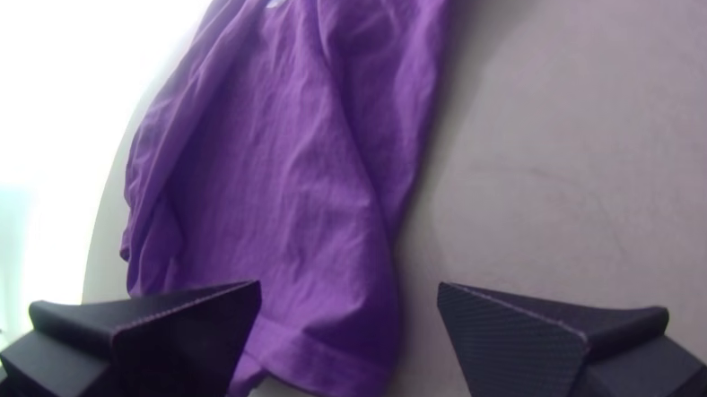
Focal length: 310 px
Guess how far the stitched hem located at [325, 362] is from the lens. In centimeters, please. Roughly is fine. 13cm
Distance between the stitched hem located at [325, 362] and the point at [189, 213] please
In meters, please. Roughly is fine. 0.17m
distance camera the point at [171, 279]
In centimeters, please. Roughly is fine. 22cm
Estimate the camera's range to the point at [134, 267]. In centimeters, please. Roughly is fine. 22cm
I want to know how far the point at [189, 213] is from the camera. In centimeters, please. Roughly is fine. 23cm
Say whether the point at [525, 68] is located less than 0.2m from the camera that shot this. yes
